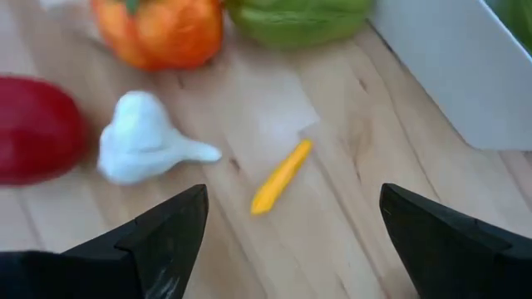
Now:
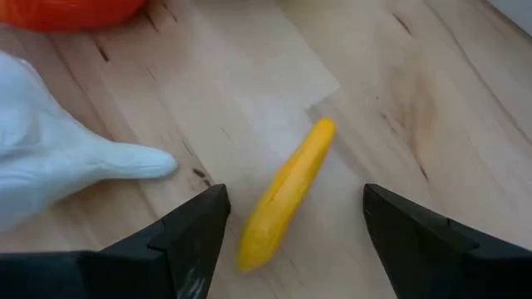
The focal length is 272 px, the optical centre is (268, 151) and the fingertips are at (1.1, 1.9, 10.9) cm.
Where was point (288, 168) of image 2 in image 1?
[284, 164]
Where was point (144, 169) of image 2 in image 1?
[204, 157]
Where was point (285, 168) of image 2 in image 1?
[282, 164]
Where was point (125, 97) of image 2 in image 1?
[194, 110]
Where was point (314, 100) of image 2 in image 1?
[303, 125]
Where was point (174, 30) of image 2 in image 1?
[224, 73]
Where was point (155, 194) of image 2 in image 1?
[208, 172]
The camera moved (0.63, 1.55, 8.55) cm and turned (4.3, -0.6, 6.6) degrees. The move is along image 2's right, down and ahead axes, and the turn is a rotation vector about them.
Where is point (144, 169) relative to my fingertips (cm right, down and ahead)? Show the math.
Same point in image 1: (204, 157)
Lens distortion: small
Without the rotation = (204, 157) rotated by (-4.3, 0.6, -6.6) degrees = (209, 185)
Shift in x = 209 - 144 = 65 px
Pixels from centre = 209 - 268 = -59 px
Depth = (focal length · move right - pixels from centre · move ahead) / shift = (272 · 0.63 - (-59) · 8.55) / 65 = (171.36 - (-504.45)) / 65 = 675.81 / 65 = 10.4 cm
Right of the camera = (x - centre x) · depth / focal length = (144 - 268) · 10.4 / 272 = -4.7 cm
Down from the camera = (y - centre y) · depth / focal length = (169 - 151) · 10.4 / 272 = 0.7 cm
From the fingertips = (right, down, depth) - fingertips = (-4.7, 0.7, 10.4) - (1.1, 1.9, 10.9) = (-5.8, -1.2, -0.5) cm
Is that point where the fingertips would close? no
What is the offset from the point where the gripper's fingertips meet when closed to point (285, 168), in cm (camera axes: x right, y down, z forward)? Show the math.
Same point in image 1: (282, 164)
Lens distortion: small
Without the rotation = (282, 164) rotated by (-4.3, 0.6, -6.6) degrees = (288, 183)
Shift in y = 183 - 168 = 15 px
Pixels from centre = 183 - 151 = 32 px
Depth = (focal length · move down - pixels from centre · move ahead) / shift = (272 · 1.55 - 32 · 8.55) / 15 = (421.6 - 273.6) / 15 = 148 / 15 = 9.9 cm
Right of the camera = (x - centre x) · depth / focal length = (285 - 268) · 9.9 / 272 = 0.6 cm
Down from the camera = (y - centre y) · depth / focal length = (168 - 151) · 9.9 / 272 = 0.6 cm
From the fingertips = (right, down, depth) - fingertips = (0.6, 0.6, 9.9) - (1.1, 1.9, 10.9) = (-0.5, -1.3, -1.0) cm
Is that point where the fingertips would close? maybe
